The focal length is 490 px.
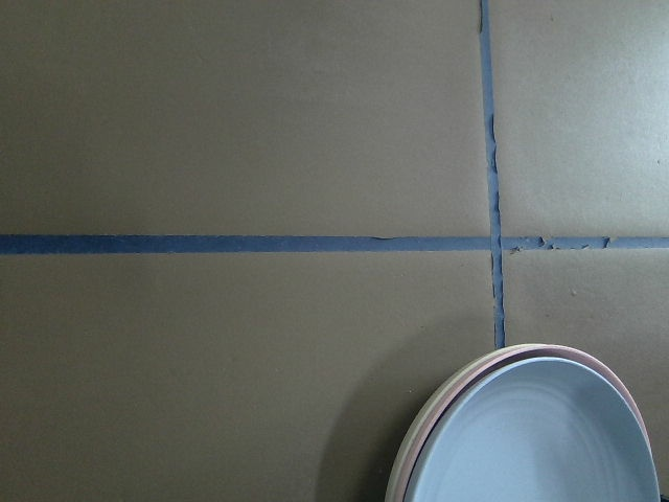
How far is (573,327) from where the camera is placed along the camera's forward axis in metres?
0.396

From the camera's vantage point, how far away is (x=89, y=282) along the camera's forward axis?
0.255m

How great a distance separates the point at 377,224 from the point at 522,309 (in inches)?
5.49

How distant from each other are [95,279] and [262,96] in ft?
0.470

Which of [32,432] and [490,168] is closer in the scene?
[32,432]

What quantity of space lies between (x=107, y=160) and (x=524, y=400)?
31.4 centimetres

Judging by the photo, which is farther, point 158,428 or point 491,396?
point 491,396

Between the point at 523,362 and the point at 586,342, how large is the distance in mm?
121

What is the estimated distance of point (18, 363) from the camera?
24.0 cm

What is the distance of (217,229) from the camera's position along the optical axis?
0.283 metres

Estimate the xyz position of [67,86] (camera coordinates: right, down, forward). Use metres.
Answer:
(-0.141, -0.088, 0.255)

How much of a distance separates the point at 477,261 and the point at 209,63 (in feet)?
0.742

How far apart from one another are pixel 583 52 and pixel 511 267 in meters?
0.205

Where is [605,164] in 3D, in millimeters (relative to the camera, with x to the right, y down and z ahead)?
(236, -78, 422)

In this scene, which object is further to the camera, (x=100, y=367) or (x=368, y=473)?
(x=368, y=473)

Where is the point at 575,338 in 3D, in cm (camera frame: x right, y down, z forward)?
(19.6, 6.9, 39.7)

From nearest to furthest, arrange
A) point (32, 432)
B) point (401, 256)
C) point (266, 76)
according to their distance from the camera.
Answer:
point (32, 432) < point (266, 76) < point (401, 256)

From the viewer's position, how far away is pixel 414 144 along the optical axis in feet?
1.121

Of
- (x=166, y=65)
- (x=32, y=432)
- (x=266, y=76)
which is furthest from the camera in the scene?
(x=266, y=76)

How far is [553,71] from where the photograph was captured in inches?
15.81

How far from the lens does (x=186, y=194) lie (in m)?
0.277

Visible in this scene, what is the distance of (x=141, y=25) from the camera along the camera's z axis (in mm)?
271

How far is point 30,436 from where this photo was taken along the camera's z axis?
241 millimetres
